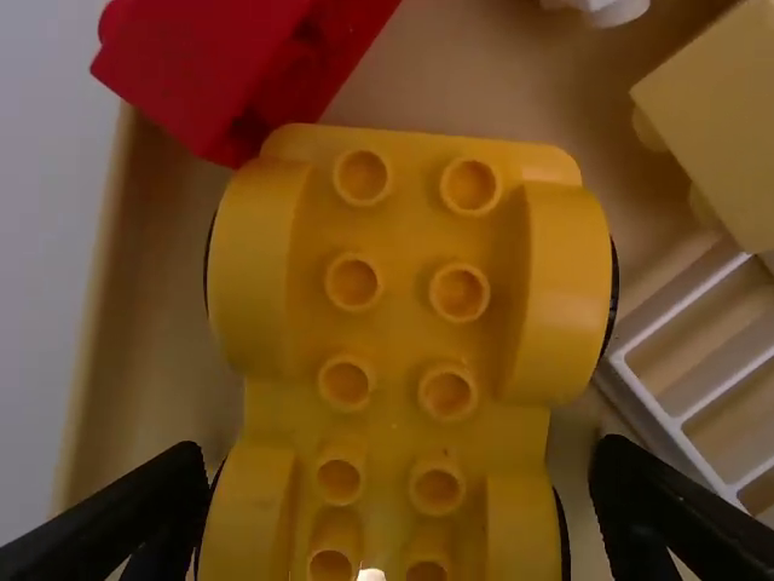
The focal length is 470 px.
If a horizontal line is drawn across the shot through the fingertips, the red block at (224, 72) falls above it.
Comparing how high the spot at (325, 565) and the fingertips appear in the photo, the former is lower.
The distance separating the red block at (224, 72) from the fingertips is 7.6 cm.
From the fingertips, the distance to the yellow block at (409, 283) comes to 4.3 cm.
